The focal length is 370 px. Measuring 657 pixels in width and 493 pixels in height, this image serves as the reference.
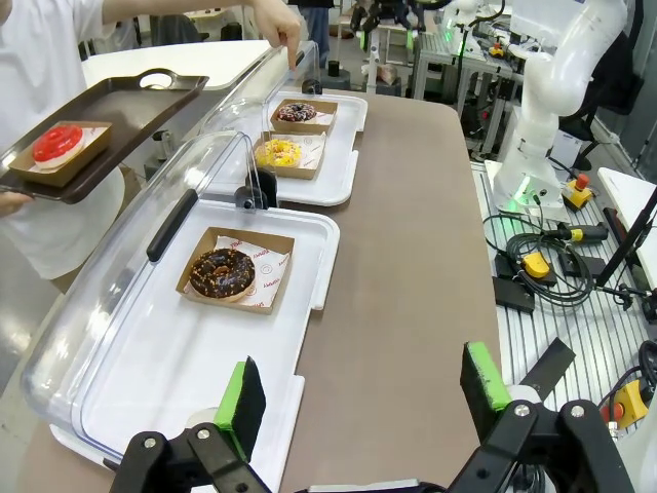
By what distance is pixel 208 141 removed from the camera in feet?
1.532

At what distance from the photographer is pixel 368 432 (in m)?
0.394

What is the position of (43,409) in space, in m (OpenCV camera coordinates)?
(-0.242, 0.135, 0.229)

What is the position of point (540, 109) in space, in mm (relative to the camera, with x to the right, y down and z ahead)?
(517, -345, 756)

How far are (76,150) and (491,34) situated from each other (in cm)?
285.6

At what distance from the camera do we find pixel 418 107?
0.966 meters

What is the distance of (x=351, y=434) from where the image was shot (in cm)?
39.2

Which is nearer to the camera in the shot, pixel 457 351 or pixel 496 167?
pixel 457 351

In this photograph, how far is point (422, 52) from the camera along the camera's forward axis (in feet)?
6.669

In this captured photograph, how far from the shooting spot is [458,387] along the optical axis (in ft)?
1.424

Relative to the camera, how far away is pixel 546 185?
86.5 centimetres

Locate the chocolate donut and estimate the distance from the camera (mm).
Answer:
(221, 271), 509 mm

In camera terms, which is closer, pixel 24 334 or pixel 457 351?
pixel 457 351

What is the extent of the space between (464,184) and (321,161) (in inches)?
11.75

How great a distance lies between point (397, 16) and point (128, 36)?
12.449ft

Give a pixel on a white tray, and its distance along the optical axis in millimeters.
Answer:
(165, 350), 447 millimeters

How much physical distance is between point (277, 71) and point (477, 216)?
1.555 ft

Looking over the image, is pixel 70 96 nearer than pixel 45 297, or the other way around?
pixel 70 96

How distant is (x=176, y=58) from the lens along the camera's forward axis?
1327mm
